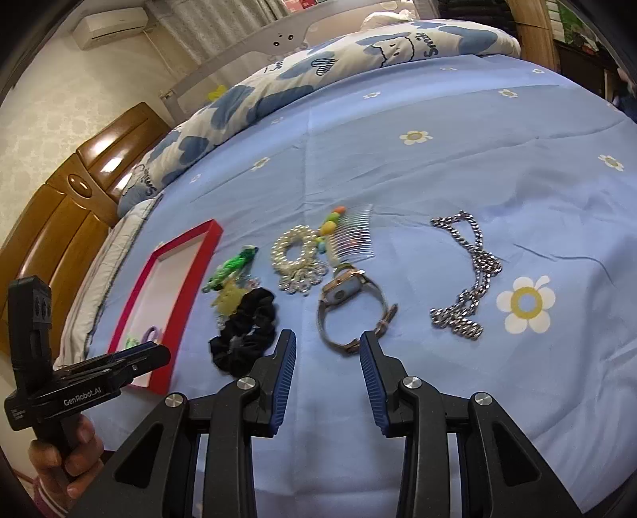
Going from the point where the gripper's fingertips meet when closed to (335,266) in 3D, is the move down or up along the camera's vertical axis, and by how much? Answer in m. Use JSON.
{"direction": "up", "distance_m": 0.043}

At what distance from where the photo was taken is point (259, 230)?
33.2 centimetres

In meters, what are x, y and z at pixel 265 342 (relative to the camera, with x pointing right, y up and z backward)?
(-0.050, -0.059, -0.201)

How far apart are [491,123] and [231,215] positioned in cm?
47.4

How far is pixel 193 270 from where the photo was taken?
311mm

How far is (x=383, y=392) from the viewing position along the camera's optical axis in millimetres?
75

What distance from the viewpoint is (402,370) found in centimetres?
8.6

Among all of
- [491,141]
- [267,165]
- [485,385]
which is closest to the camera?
[485,385]

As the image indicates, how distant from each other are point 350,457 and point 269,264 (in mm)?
216

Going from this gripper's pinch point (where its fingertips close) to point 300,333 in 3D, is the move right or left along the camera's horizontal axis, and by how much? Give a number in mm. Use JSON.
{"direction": "left", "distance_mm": 21}

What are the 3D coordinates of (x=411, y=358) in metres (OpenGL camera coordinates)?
(0.059, -0.057, -0.153)

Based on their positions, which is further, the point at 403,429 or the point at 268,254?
the point at 268,254

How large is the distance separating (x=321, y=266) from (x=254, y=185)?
0.28m

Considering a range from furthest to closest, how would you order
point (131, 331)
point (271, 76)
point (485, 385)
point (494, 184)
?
point (271, 76), point (131, 331), point (494, 184), point (485, 385)

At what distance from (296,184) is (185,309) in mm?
245

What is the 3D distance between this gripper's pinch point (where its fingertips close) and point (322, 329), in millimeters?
68

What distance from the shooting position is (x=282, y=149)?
19.12 inches

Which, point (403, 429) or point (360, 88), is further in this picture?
point (360, 88)

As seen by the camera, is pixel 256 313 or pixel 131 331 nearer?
pixel 256 313

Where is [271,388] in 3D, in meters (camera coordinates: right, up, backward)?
(-0.018, -0.040, -0.078)

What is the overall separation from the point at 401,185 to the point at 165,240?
534 mm

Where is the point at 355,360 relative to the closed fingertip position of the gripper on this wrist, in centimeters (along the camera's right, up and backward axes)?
(2.2, -2.6, -4.0)

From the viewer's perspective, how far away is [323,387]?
16.5cm

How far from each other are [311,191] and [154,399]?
352mm

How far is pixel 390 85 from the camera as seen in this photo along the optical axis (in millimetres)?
514

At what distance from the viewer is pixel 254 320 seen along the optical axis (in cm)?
20.9

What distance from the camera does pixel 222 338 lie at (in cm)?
20.7
